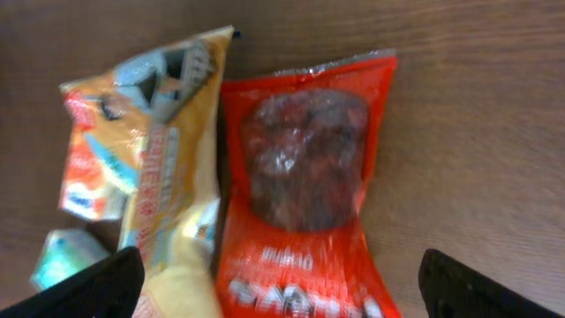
The arm's lateral step to align the jaws with the bag seen at [305, 113] is 0.014 meters to the right.
Along the gripper's pointing direction, the bag seen at [305, 113] lies ahead of the fingertips by 0.085 meters.
To point straight at the bag seen at [305, 113], the robot's hand shifts in its camera picture up.
